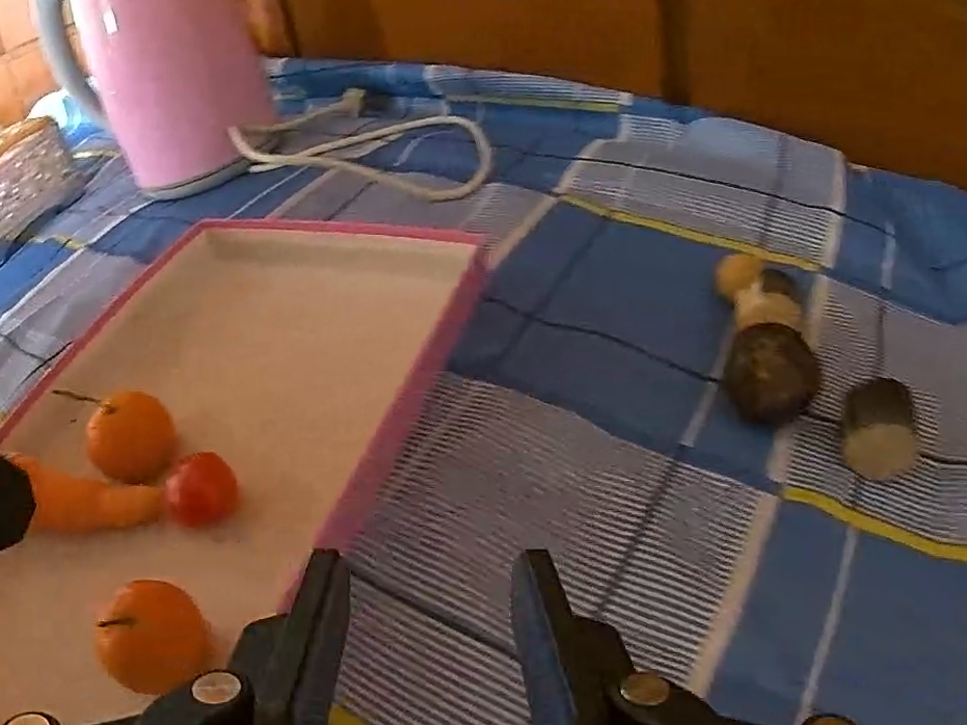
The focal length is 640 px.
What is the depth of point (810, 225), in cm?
32.0
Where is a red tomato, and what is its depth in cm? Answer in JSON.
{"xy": [203, 489], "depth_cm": 23.2}
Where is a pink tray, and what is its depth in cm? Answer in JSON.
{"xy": [295, 344], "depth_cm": 31.9}
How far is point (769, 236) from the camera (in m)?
0.33
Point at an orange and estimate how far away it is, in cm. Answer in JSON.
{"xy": [151, 630], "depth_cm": 17.8}
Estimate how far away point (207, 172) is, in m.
0.48
